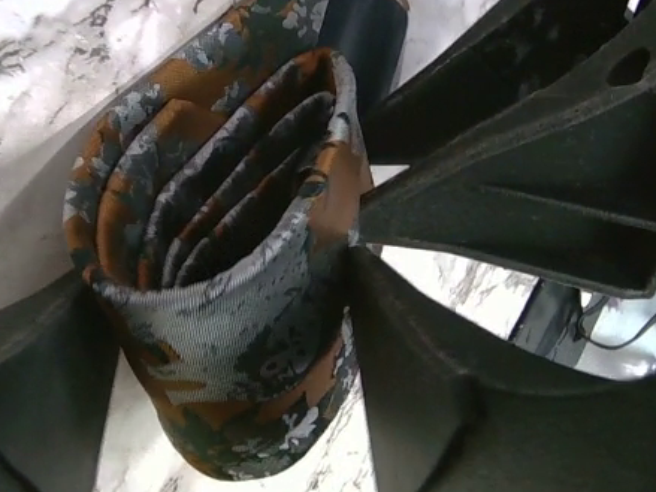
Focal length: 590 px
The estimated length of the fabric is 114 mm.
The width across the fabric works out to 66 mm.
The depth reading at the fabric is 153 mm.
